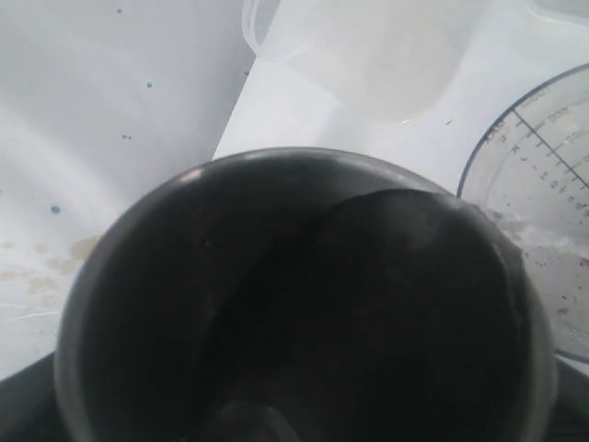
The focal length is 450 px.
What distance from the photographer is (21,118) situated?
0.506 m

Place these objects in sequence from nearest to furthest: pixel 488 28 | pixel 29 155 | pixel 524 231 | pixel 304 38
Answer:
pixel 524 231 → pixel 304 38 → pixel 488 28 → pixel 29 155

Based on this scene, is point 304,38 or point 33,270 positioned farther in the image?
point 33,270

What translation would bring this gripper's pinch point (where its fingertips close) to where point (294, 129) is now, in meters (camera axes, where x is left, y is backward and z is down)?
(0.001, -0.368, -0.109)

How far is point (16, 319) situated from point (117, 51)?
0.355 meters

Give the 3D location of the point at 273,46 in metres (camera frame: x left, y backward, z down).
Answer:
(0.013, -0.303, -0.103)

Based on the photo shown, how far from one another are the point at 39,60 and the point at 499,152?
1.660 feet

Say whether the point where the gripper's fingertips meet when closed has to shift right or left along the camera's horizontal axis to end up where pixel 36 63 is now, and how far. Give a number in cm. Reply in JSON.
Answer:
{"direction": "left", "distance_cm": 28.1}

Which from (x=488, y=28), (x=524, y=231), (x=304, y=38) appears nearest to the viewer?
(x=524, y=231)

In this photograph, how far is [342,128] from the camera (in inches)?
16.92

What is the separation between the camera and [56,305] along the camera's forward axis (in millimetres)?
596

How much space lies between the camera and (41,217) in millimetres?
551

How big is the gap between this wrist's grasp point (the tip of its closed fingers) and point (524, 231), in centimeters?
11.1

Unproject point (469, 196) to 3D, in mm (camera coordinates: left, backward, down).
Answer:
(-59, -153, -1)

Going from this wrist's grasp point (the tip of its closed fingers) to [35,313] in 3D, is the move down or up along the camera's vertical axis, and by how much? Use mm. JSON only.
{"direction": "down", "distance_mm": 112}

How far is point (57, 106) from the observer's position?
52.2 centimetres

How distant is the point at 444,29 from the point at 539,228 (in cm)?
22.9

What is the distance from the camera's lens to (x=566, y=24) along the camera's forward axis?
294 mm

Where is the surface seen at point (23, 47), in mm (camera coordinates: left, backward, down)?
(287, -487, -163)

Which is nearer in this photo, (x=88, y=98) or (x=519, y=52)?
(x=519, y=52)

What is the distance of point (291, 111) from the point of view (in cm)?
50.0

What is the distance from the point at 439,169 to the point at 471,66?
81 mm

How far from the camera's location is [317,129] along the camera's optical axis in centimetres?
45.9

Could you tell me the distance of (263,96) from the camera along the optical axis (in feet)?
1.812

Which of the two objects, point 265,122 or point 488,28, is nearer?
point 488,28

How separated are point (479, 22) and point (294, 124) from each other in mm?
206

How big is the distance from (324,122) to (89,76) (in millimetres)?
287
